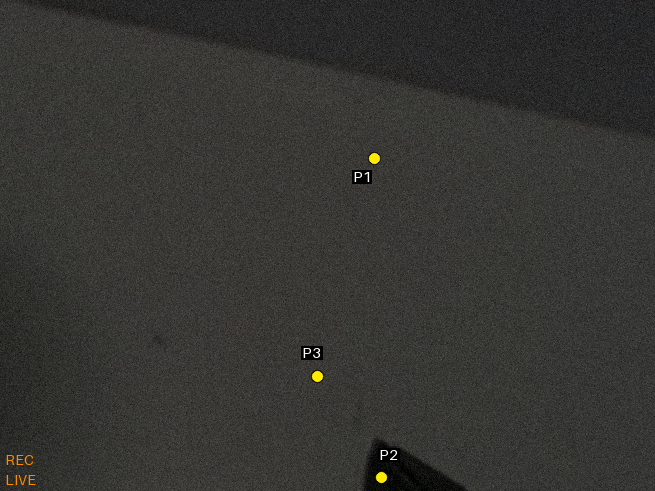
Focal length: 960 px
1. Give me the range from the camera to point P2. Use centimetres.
14.1
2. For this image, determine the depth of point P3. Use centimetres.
50.7
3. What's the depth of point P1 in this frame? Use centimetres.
59.5
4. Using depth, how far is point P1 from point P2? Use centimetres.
46.2
